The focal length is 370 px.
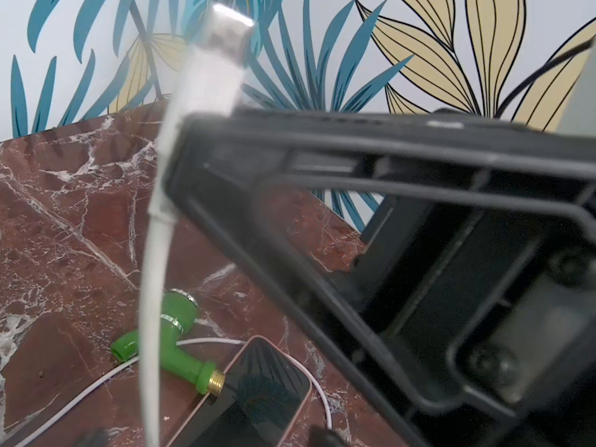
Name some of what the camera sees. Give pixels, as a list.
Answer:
- green fitting (169,339)

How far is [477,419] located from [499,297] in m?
0.023

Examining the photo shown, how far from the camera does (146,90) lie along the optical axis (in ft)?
2.059

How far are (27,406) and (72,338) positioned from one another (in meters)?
0.065

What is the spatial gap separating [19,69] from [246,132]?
1.777ft

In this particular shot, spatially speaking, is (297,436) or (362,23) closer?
(297,436)

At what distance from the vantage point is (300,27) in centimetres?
59.5

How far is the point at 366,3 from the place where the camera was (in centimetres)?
53.3

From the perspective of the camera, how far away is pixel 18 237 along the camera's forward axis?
356 mm

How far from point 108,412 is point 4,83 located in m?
0.415

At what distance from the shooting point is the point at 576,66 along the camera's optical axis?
45.5cm

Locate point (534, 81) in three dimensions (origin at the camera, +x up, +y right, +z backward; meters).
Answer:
(0.141, 0.240, -0.477)

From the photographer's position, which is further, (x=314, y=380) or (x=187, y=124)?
(x=314, y=380)

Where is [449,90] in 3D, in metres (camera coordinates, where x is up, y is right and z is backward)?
(0.151, 0.174, -0.520)

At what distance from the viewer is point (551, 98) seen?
1.559ft

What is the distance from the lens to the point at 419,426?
82mm

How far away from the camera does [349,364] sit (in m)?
0.077

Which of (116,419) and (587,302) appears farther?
(116,419)
